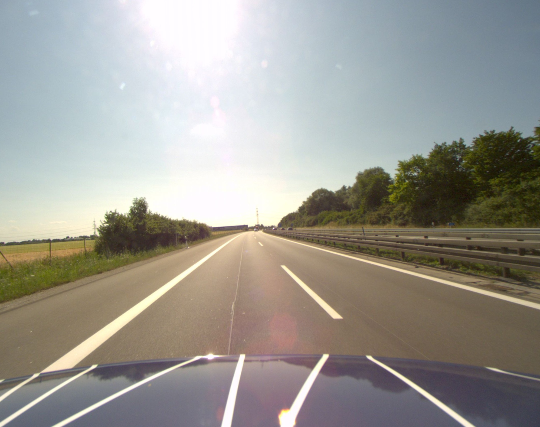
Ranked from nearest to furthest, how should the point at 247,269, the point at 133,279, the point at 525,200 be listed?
the point at 133,279, the point at 247,269, the point at 525,200

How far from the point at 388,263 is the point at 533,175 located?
22219 millimetres

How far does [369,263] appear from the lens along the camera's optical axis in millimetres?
11555

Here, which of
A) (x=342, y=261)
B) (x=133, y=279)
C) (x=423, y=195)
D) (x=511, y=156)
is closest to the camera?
(x=133, y=279)

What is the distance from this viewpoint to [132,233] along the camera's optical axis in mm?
16555

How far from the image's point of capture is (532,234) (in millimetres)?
18991

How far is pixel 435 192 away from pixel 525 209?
1493 cm

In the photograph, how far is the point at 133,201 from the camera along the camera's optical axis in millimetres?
19733

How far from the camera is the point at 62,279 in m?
8.05

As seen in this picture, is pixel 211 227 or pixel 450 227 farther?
pixel 211 227

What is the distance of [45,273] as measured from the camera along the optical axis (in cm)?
780

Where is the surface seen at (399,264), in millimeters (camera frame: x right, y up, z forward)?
(5144, -2142, 10623)

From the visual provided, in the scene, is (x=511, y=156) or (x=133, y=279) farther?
(x=511, y=156)

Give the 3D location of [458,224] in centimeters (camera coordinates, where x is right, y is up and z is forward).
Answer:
(2091, -142, 3067)

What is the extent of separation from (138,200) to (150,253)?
238 inches

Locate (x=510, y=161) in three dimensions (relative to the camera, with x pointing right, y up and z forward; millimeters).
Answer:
(23002, 4843, 27347)

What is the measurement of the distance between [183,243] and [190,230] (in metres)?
6.95

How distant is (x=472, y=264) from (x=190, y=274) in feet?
28.4

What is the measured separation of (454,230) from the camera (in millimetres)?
25269

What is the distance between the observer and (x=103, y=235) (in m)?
15.4

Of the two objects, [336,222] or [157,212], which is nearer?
[157,212]

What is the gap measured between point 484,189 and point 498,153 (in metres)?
4.01

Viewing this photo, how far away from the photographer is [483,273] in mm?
7741
